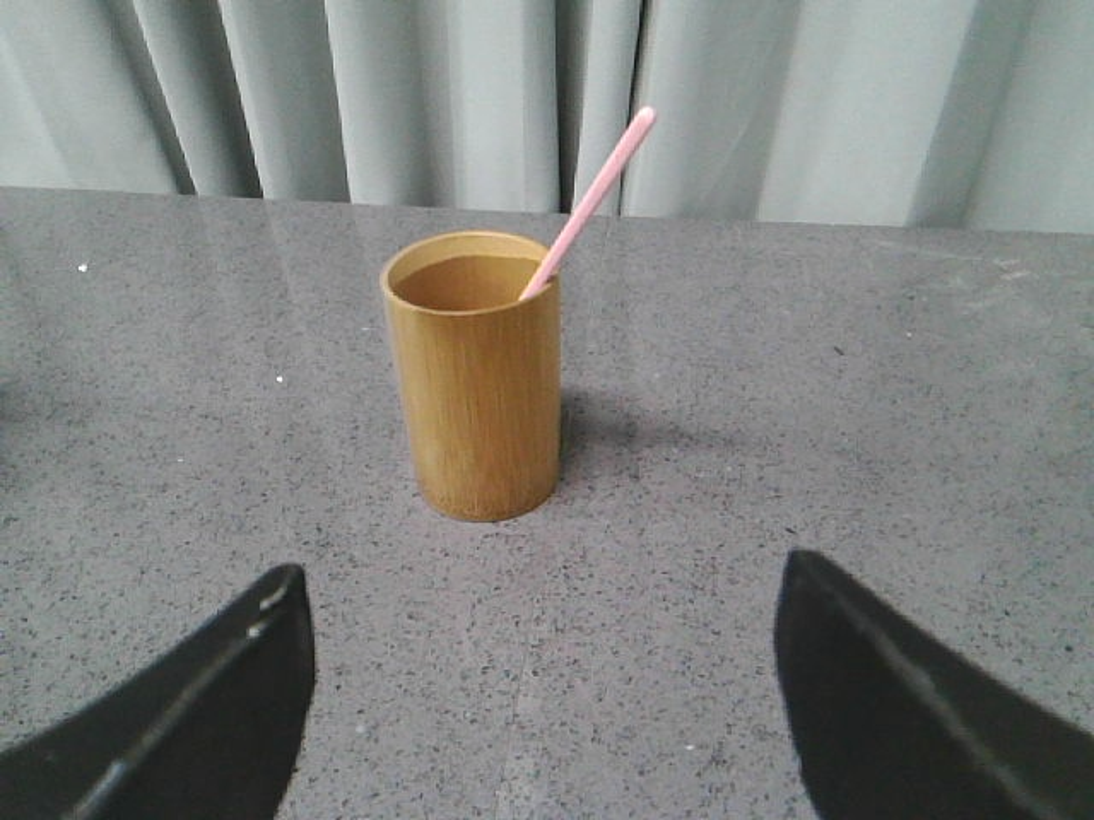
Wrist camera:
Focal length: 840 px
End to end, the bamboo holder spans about 15 centimetres.
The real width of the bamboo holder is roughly 8 centimetres.
